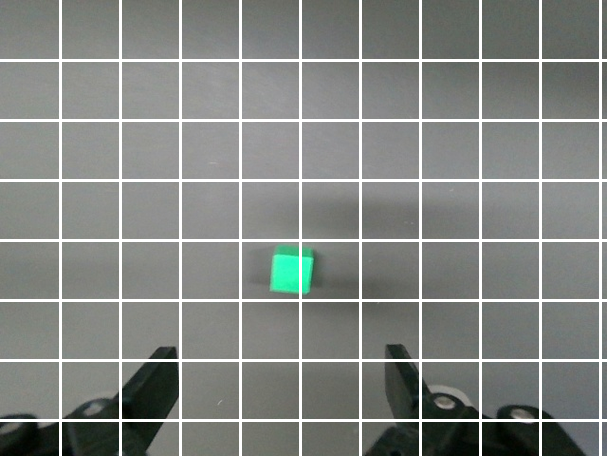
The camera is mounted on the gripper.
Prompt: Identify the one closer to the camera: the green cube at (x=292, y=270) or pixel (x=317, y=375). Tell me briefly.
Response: Closer: the green cube at (x=292, y=270)

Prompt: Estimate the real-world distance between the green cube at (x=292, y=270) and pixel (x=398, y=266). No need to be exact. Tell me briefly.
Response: Looks like 11 cm.

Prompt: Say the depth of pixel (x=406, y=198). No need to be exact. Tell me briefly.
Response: About 36 cm from the camera.

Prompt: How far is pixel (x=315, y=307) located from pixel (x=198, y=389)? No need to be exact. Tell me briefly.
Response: They're about 16 cm apart.

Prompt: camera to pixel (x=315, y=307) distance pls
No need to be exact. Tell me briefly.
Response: That's 38 cm.

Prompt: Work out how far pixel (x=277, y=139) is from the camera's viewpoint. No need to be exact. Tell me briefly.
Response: Roughly 34 cm from the viewpoint.

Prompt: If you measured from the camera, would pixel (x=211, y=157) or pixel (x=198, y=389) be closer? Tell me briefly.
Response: Closer: pixel (x=211, y=157)

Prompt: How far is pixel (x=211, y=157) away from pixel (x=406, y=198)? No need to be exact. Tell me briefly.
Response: My estimate is 19 cm.

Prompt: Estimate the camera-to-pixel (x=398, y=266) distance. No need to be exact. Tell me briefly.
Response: Approximately 37 cm.

